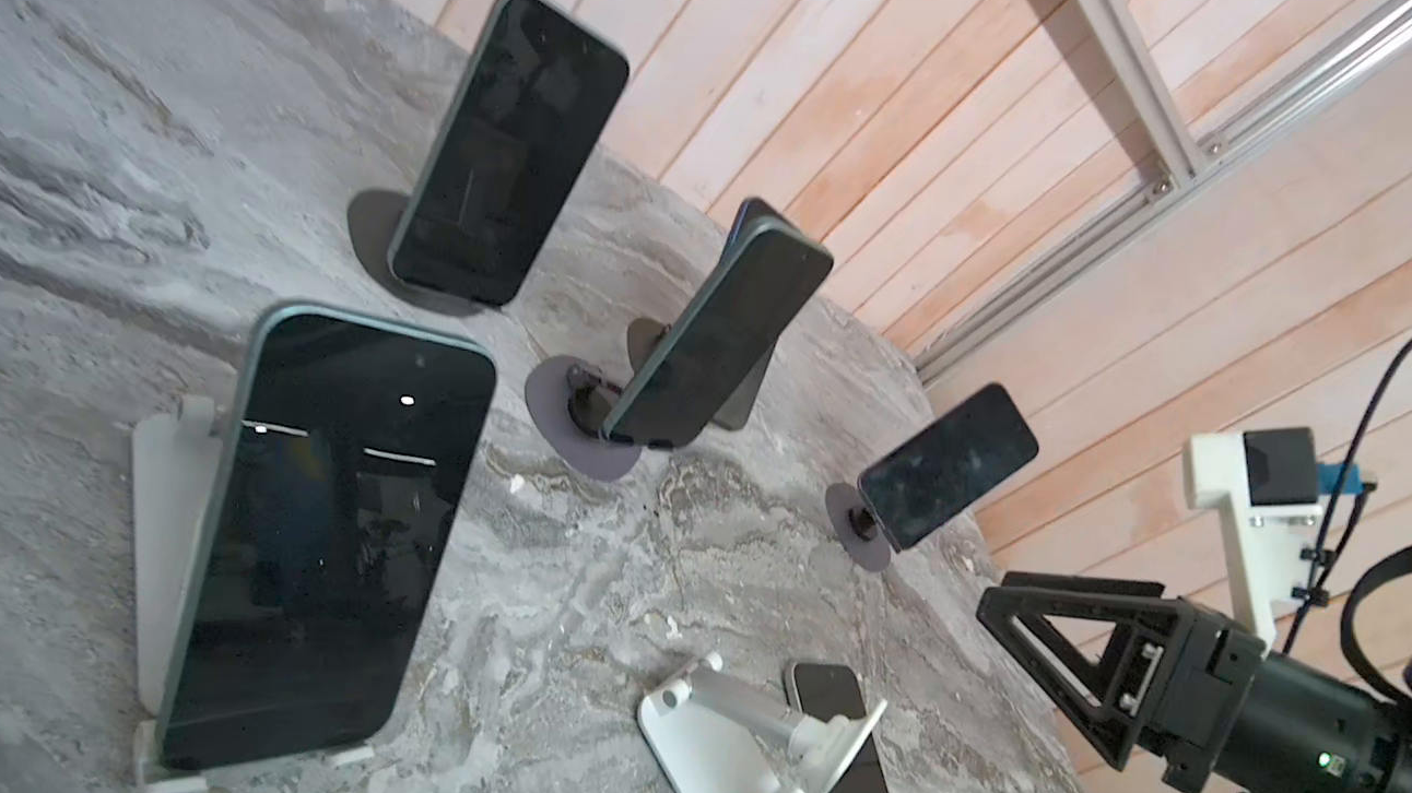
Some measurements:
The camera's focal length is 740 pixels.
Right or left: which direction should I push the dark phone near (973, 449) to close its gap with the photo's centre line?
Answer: left
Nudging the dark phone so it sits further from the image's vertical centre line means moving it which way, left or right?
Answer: right
